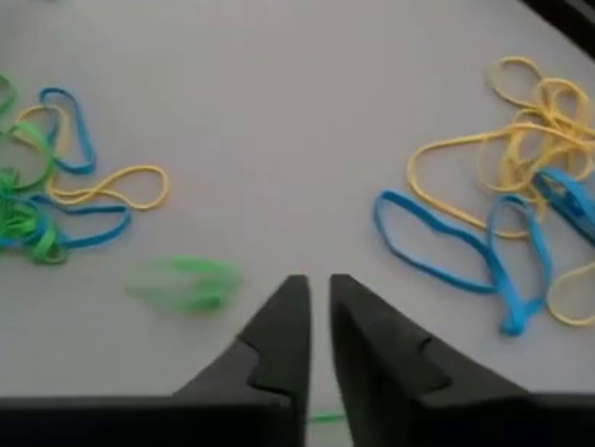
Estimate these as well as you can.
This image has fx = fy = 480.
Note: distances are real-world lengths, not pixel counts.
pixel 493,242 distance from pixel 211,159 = 6.5 in.
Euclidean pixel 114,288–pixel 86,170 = 3.2 in.
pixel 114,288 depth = 10.7 in.
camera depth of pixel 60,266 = 11.0 in.
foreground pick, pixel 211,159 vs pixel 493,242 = Pixel 493,242.
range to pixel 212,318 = 10.2 in.
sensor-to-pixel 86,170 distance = 11.7 in.
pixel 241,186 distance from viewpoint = 11.2 in.
